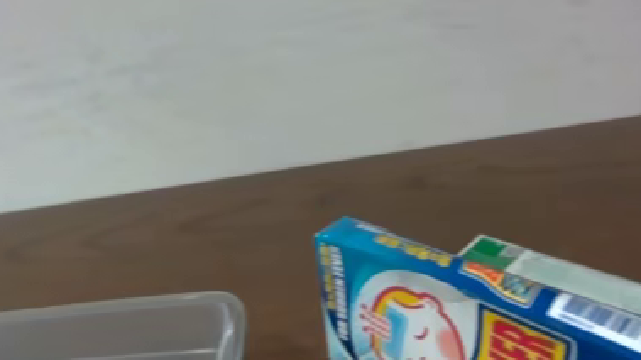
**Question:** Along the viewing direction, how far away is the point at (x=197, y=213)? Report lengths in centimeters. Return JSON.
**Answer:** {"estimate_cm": 55.3}

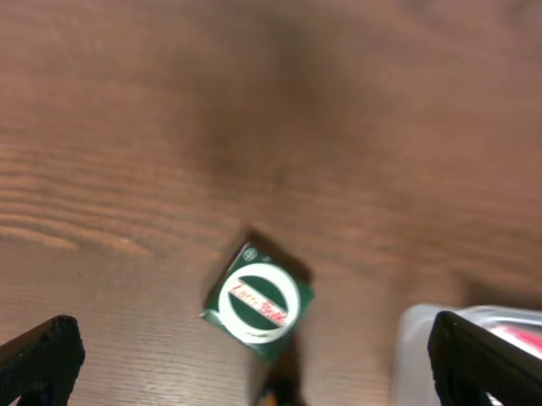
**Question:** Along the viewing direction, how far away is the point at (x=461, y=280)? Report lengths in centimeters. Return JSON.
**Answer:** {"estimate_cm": 29.9}

